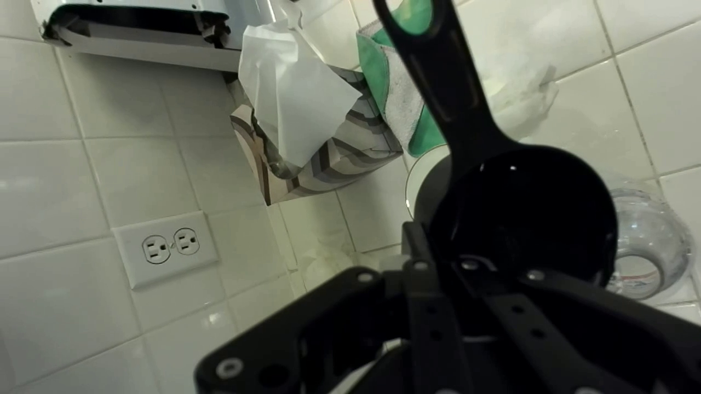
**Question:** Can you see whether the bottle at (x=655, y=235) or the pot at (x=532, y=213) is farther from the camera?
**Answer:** bottle

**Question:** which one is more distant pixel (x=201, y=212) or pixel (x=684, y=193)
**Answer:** pixel (x=201, y=212)

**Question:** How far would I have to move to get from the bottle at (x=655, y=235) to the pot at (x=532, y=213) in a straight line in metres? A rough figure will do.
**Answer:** 0.10

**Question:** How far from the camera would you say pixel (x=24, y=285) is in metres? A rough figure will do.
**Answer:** 0.39

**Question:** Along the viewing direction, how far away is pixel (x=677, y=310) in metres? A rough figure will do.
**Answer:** 0.35

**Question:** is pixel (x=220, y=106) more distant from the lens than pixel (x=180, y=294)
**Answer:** yep

